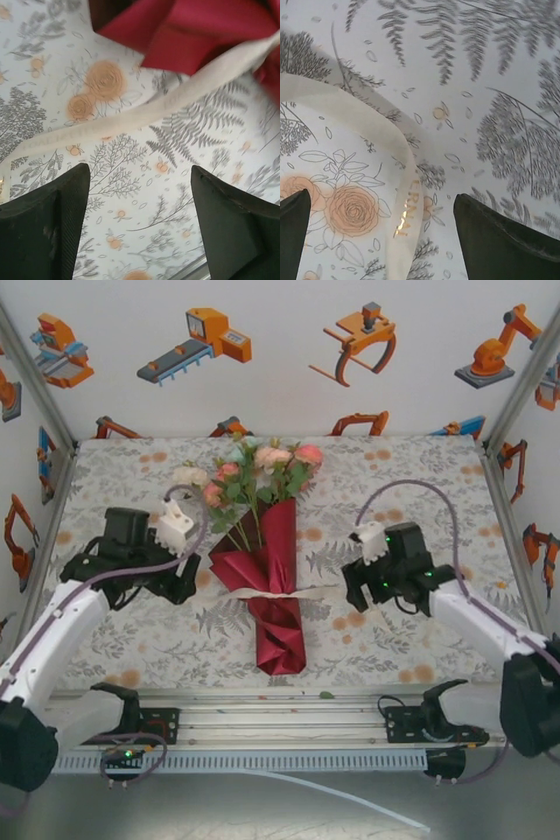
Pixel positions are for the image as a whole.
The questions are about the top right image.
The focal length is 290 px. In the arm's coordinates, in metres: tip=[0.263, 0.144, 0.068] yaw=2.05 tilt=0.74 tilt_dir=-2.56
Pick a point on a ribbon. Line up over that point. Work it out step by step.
Ribbon: pixel (295, 89)
Where the gripper would land: (390, 177)
Offset right in the image ≈ -0.055 m
Offset up in the image ≈ 0.058 m
Image right, in the arm's axes = (cos(yaw), sin(yaw)) = (cos(2.05), sin(2.05)) = (-0.461, 0.887)
Image up, in the arm's axes = (-sin(yaw), cos(yaw)) = (-0.887, -0.461)
Move = offset right × image right + offset up × image up = -0.055 × (-0.461, 0.887) + 0.058 × (-0.887, -0.461) = (-0.026, -0.076) m
Goal = tip + move = (0.263, 0.144) + (-0.026, -0.076) = (0.237, 0.068) m
Distance to move = √((-0.026)² + (-0.076)²) = 0.080 m
Lined up before the move (within 0.02 m)? 0.080 ≥ 0.02, so no
